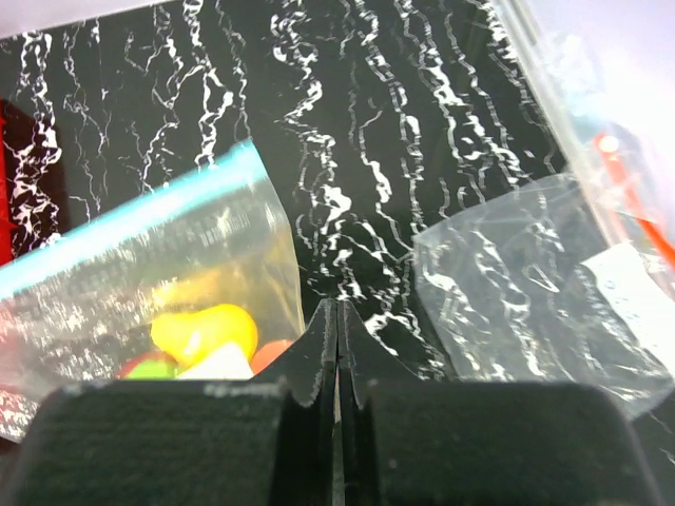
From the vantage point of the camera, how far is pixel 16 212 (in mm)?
464

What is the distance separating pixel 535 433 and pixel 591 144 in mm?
504

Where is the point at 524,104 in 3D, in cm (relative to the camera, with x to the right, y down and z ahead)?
(21.3, -17.8, 47.7)

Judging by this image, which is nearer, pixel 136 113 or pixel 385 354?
pixel 385 354

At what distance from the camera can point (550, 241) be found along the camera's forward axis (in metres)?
0.420

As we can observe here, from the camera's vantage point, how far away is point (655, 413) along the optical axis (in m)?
0.368

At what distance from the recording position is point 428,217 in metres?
0.439

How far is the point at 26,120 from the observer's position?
0.504 meters

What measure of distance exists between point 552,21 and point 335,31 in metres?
0.271

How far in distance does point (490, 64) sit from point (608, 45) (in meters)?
0.122

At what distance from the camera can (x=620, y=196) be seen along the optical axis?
1.405ft

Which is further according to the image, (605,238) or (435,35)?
(435,35)

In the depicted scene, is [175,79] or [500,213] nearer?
[500,213]

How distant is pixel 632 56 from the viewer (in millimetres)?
421

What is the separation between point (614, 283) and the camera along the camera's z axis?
1.326 feet

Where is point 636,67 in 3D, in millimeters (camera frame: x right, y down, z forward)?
(303, -195, 420)

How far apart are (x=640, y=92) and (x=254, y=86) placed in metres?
0.424

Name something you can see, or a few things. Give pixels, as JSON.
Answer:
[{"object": "bag", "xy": [148, 264]}, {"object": "yellow pear", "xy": [206, 329]}]
